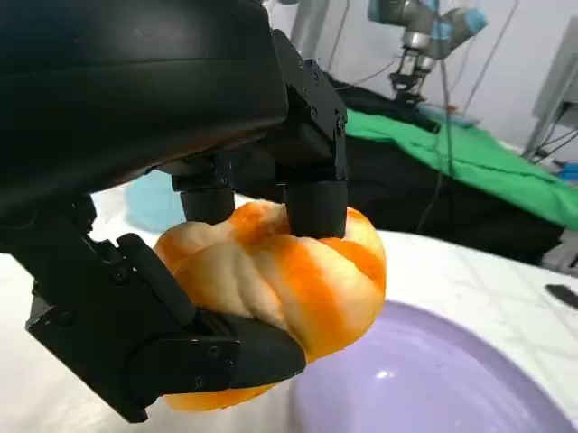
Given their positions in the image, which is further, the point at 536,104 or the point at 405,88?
the point at 536,104

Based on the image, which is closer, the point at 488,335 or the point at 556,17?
the point at 488,335

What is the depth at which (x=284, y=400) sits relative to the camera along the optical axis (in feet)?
0.74

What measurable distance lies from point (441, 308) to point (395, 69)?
0.90 metres

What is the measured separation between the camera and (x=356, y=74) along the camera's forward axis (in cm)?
190.4

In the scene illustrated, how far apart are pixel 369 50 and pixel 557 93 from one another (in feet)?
3.14

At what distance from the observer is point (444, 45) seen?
111.8cm

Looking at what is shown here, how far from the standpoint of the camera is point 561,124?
3.851ft

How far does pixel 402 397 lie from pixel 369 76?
6.238 ft

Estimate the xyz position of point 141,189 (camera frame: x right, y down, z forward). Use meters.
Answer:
(-0.142, -0.026, 0.331)

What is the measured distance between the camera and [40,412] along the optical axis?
0.18m

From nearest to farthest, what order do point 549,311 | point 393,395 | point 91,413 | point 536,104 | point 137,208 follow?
1. point 91,413
2. point 393,395
3. point 137,208
4. point 549,311
5. point 536,104

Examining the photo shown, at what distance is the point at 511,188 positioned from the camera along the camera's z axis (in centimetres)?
68.5

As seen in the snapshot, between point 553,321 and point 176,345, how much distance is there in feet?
1.59

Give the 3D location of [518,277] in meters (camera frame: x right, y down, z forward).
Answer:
(0.323, 0.086, 0.506)

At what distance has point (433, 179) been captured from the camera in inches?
27.30

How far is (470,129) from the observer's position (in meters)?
1.33

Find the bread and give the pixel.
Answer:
(289, 284)
